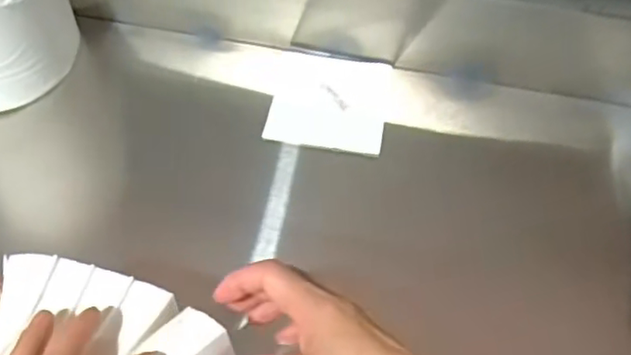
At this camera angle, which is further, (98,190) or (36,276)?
(98,190)

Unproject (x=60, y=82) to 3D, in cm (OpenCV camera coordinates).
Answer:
(-26.8, -10.0, 64.8)

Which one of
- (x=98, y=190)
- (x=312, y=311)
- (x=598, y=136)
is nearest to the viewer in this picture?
(x=312, y=311)

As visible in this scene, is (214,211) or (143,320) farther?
(214,211)

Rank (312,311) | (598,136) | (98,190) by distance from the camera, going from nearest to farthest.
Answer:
(312,311)
(598,136)
(98,190)

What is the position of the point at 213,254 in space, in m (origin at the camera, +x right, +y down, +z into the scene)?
(-0.115, 0.087, 0.693)

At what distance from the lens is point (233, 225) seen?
69.2 centimetres

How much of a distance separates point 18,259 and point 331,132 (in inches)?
11.95

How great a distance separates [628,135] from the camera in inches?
23.43

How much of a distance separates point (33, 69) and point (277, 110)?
0.799ft

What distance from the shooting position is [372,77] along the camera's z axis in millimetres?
629

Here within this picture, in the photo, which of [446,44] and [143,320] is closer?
[143,320]

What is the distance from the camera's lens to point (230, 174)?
0.693 m

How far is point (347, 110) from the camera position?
0.606 m

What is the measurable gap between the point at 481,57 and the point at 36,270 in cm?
46.7

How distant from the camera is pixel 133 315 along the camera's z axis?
364 millimetres

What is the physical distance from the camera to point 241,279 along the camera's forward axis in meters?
0.375

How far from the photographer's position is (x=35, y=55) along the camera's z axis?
1.977ft

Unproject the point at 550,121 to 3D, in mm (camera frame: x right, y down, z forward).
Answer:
(236, -56, 619)

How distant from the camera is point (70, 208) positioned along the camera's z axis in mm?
663

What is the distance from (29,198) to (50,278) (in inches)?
11.74

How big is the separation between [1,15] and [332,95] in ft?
1.026

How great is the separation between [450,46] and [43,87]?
1.378 feet
